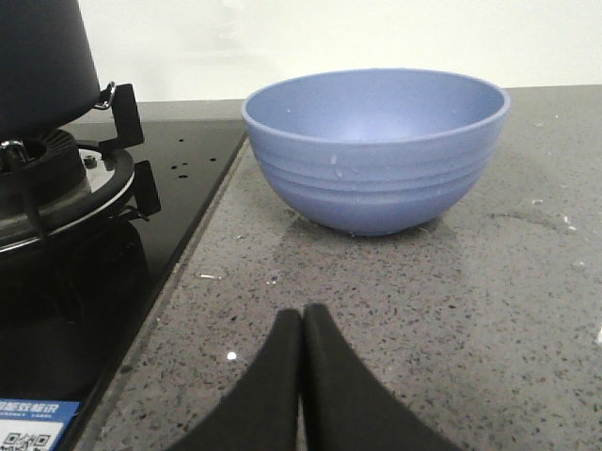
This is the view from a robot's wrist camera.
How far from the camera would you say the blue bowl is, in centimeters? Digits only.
20.2
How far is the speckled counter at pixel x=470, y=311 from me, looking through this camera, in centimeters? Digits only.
21.2
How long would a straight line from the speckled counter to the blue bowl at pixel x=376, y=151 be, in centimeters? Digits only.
8.5
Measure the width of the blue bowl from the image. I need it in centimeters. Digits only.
12.2
